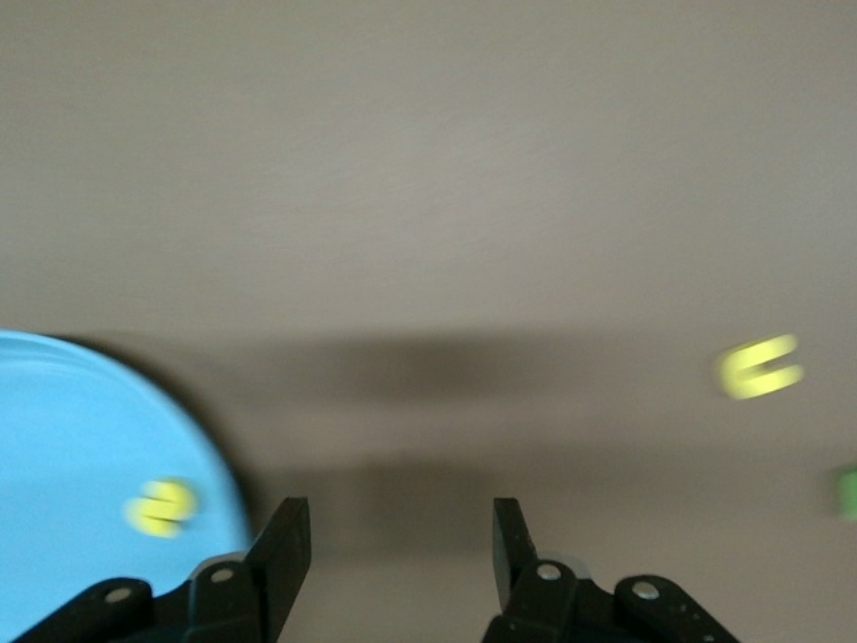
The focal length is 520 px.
> what sideways move puts the gripper in line with the blue plate seen at [117, 488]? Give it in m. Leave out the unit. Use signs: + is right.
-0.131
> By how much should the gripper move forward to bring its tips level with the blue plate seen at [117, 488]? Give it in m. Leave out the unit.
0.064
